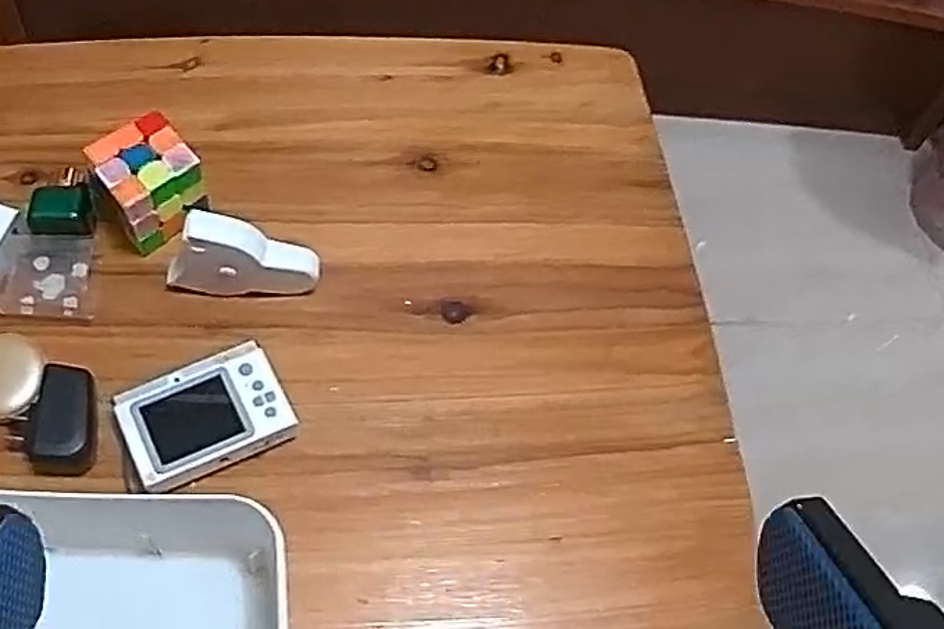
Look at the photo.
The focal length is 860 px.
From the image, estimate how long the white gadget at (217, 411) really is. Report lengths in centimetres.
8.9 cm
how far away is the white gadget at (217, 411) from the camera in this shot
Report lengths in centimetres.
43.7 cm
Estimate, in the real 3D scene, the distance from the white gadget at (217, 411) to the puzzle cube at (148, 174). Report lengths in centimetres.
14.4 cm
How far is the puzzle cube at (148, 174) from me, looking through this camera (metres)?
0.478 m
